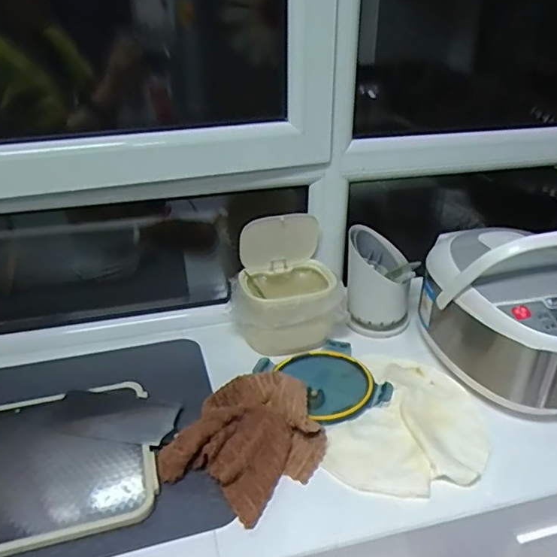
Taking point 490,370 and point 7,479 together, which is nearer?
point 7,479

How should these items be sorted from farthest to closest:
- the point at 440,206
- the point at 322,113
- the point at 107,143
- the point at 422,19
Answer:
the point at 422,19 → the point at 440,206 → the point at 322,113 → the point at 107,143

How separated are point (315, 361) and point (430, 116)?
5.277ft

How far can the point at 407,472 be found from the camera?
0.689m

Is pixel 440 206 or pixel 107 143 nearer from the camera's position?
pixel 107 143

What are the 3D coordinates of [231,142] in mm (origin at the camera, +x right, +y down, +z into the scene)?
(-71, -206, 811)

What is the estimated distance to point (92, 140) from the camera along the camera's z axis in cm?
72.9

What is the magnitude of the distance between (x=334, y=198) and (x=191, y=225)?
0.435m

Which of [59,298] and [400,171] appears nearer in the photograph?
[400,171]

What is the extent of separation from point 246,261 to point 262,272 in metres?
0.040

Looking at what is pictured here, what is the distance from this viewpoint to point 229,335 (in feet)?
3.217

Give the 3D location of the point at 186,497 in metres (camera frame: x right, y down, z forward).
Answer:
(-0.114, 0.270, 0.659)

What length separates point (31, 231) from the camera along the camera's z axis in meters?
1.270

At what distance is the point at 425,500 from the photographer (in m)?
0.663

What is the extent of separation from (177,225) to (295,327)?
50.7cm

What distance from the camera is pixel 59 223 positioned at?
1.302 m

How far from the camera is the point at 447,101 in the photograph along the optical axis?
7.150 ft

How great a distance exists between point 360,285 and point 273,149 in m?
0.276

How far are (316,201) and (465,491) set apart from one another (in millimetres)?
505

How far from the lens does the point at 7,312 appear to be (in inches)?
39.63

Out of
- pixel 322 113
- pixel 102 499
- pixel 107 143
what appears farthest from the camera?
pixel 322 113

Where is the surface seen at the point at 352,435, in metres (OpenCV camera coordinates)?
(0.104, 0.220, 0.745)

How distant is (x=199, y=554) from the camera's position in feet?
1.967
